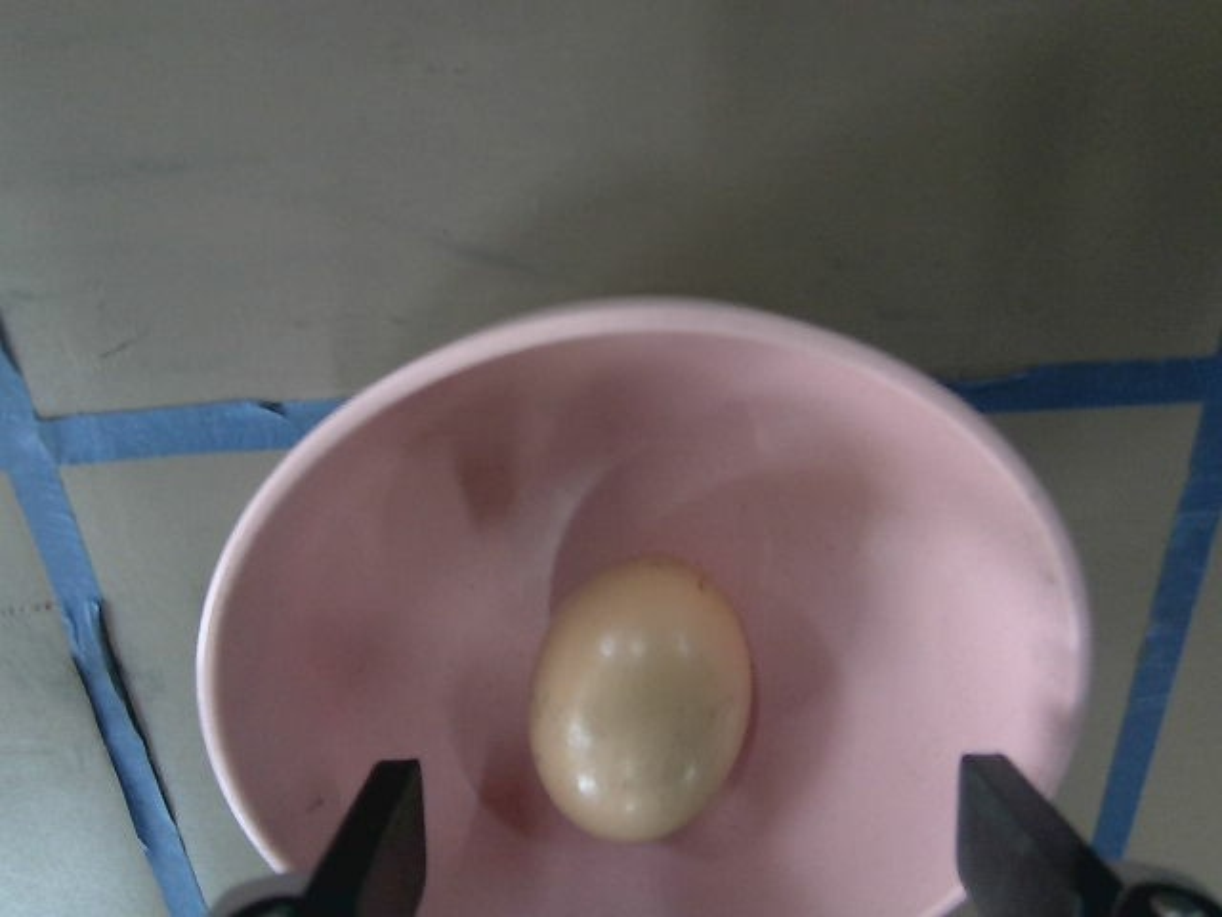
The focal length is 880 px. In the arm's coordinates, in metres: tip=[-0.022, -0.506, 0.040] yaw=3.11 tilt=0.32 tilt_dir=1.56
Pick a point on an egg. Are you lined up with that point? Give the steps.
Egg: pixel (638, 698)
Spot straight below the gripper: (682, 764)
Error right in the image ≈ -0.007 m
Error up in the image ≈ 0.013 m
Image right, in the arm's axes = (cos(yaw), sin(yaw)) = (cos(3.11), sin(3.11)) = (-1.000, 0.032)
Image up, in the arm's axes = (-sin(yaw), cos(yaw)) = (-0.032, -1.000)
Move = error right * image right + error up * image up = -0.007 * (-1.000, 0.032) + 0.013 * (-0.032, -1.000) = (0.007, -0.013) m
Target = tip + move = (-0.022, -0.506) + (0.007, -0.013) = (-0.015, -0.519) m
Distance to move = sqrt(0.007^2 + (-0.013)^2) = 0.015 m
Lined up (within 0.02 m)? 0.015 < 0.02, so yes
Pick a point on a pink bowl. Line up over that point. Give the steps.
Pink bowl: pixel (860, 533)
Spot straight below the gripper: (682, 764)
Error right in the image ≈ 0.035 m
Error up in the image ≈ 0.035 m
Image right, in the arm's axes = (cos(yaw), sin(yaw)) = (cos(3.11), sin(3.11)) = (-1.000, 0.032)
Image up, in the arm's axes = (-sin(yaw), cos(yaw)) = (-0.032, -1.000)
Move = error right * image right + error up * image up = 0.035 * (-1.000, 0.032) + 0.035 * (-0.032, -1.000) = (-0.036, -0.034) m
Target = tip + move = (-0.022, -0.506) + (-0.036, -0.034) = (-0.058, -0.540) m
Distance to move = sqrt((-0.036)^2 + (-0.034)^2) = 0.050 m
Lined up to begin with (within 0.02 m)? 0.050 >= 0.02, so no
